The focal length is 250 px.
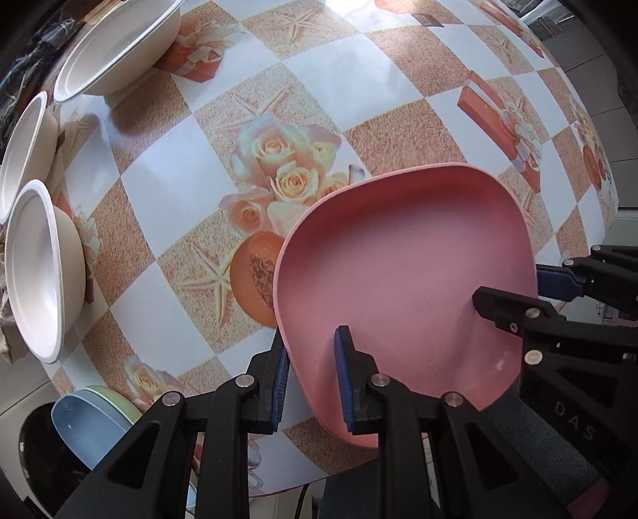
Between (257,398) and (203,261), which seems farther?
(203,261)

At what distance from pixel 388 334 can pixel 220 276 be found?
0.352ft

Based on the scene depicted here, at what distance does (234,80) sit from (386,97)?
0.114 meters

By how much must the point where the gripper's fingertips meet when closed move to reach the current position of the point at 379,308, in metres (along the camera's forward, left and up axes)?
(-0.001, -0.036, 0.014)

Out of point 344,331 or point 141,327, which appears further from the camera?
point 141,327

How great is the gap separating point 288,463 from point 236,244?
186 millimetres

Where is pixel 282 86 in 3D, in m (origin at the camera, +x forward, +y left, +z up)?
(0.137, 0.022, 0.131)

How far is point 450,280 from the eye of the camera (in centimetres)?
13.0

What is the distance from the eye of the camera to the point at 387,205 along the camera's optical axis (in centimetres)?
12.3

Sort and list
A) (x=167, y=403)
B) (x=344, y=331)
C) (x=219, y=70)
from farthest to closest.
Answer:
(x=219, y=70) → (x=344, y=331) → (x=167, y=403)

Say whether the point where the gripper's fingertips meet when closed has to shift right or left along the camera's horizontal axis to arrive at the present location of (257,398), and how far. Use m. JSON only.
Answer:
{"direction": "left", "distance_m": 0.018}

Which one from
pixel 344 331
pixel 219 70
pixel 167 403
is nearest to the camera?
pixel 167 403

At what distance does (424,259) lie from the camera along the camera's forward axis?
129 millimetres

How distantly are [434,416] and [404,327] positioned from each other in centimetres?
7.2

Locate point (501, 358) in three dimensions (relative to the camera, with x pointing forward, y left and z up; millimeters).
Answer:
(122, -127, -59)

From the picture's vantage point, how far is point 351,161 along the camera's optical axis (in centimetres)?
14.3

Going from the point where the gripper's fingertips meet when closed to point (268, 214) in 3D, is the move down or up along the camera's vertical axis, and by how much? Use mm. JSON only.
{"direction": "up", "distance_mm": 70}

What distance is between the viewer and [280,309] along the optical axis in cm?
10.8

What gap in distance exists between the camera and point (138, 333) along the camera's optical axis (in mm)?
151

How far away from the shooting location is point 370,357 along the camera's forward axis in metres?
0.091

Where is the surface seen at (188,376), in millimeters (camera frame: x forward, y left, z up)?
(154, 94, -78)

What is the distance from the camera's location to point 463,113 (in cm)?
14.0

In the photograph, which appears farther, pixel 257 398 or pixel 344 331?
pixel 344 331

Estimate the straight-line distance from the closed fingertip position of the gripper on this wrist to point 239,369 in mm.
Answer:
63

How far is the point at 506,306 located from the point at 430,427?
0.081 m

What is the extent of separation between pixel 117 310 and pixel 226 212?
0.408 feet

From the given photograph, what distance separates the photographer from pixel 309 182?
0.473ft
